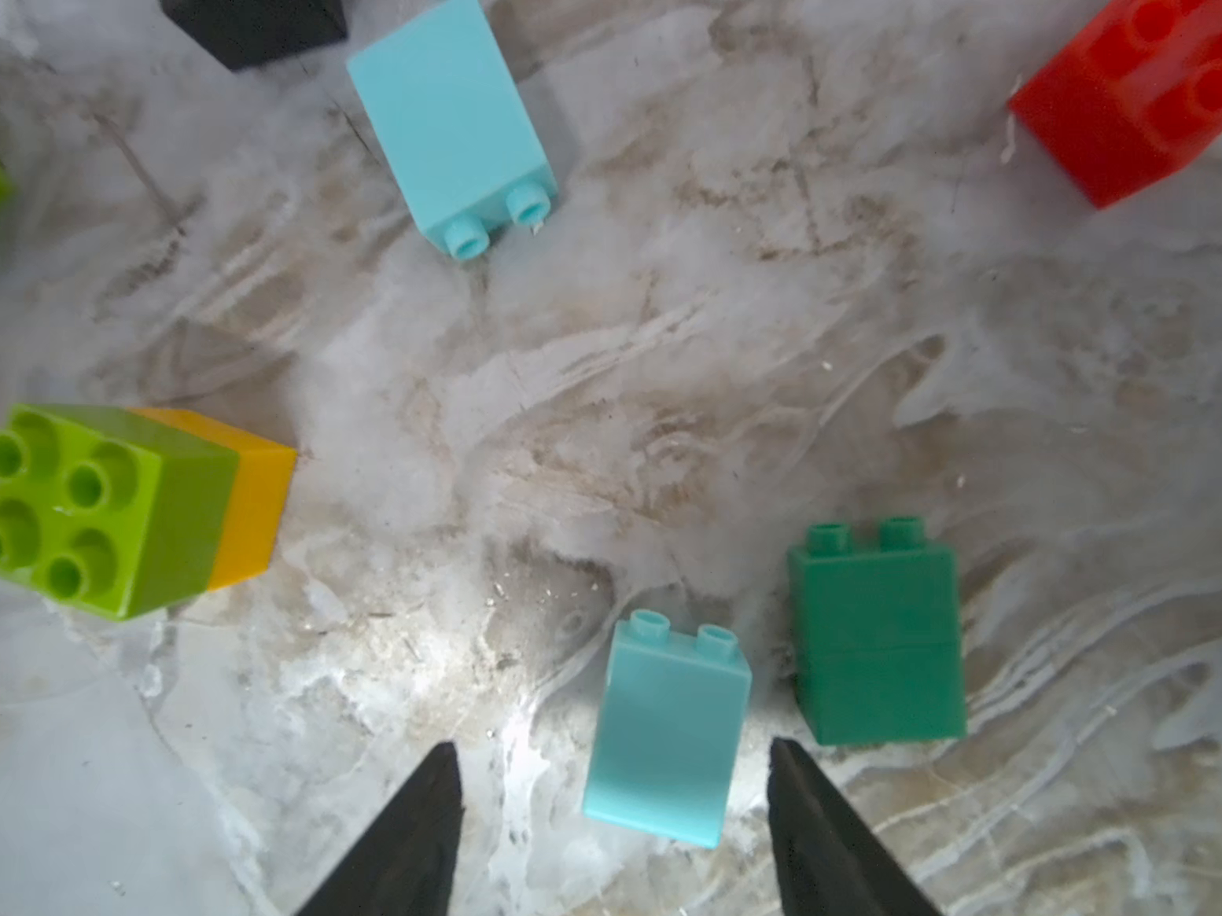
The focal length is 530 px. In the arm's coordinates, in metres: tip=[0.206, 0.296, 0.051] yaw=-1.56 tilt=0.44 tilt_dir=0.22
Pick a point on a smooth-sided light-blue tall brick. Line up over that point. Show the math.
Smooth-sided light-blue tall brick: pixel (662, 728)
Spot straight below the gripper: (630, 713)
Error right in the picture ≈ 0.007 m
Error up in the picture ≈ -0.002 m
Picture right, in the arm's axes = (cos(yaw), sin(yaw)) = (cos(-1.56), sin(-1.56)) = (0.011, -1.000)
Picture up, in the arm's axes = (-sin(yaw), cos(yaw)) = (1.000, 0.011)
Move = error right × picture right + error up × picture up = 0.007 × (0.011, -1.000) + (-0.002) × (1.000, 0.011) = (-0.002, -0.007) m
New position = tip + move = (0.206, 0.296) + (-0.002, -0.007) = (0.204, 0.289) m
Distance to move = √((-0.002)² + (-0.007)²) = 0.007 m
Lined up already (within 0.02 m)? 0.007 < 0.02, so yes
